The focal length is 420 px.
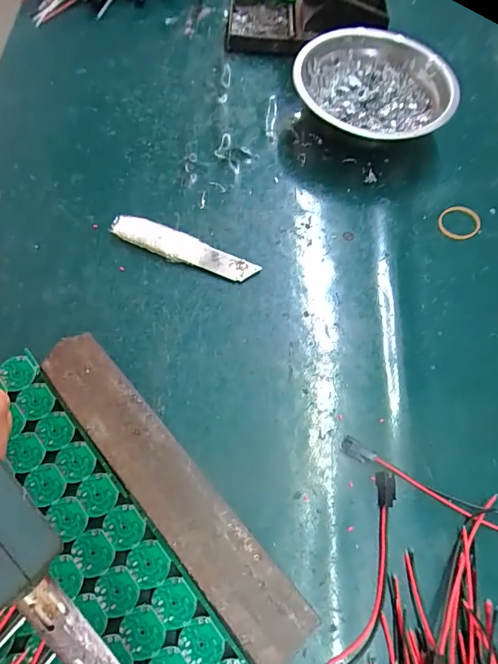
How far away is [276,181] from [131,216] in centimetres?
11.4

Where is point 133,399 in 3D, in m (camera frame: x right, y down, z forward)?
(-0.065, 0.038, 0.238)

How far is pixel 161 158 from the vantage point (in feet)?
1.104

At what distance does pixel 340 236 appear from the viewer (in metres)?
0.312

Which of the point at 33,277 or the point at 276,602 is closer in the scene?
the point at 276,602

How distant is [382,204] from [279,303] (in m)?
0.121

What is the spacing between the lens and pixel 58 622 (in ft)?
0.456

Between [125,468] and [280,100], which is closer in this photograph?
[125,468]

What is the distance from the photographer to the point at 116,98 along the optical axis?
360 mm

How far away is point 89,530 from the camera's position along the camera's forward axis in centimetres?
21.7

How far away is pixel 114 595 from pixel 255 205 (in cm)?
26.2

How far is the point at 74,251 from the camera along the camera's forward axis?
0.295 meters

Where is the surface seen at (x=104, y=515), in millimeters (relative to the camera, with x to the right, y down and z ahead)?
(-76, 96, 220)

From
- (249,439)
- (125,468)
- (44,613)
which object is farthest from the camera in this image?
(249,439)

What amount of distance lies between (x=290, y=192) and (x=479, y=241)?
14.6 cm

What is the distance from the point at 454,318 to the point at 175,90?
0.982 feet

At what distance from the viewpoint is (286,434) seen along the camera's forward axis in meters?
0.250

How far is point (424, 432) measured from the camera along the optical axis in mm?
253

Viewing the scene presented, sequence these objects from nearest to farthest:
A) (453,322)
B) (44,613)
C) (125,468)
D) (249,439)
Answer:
1. (44,613)
2. (125,468)
3. (249,439)
4. (453,322)

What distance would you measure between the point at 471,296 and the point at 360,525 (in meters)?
0.173

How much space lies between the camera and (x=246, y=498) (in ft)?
0.771

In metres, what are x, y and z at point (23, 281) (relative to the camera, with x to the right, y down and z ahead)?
(-0.155, -0.035, 0.289)
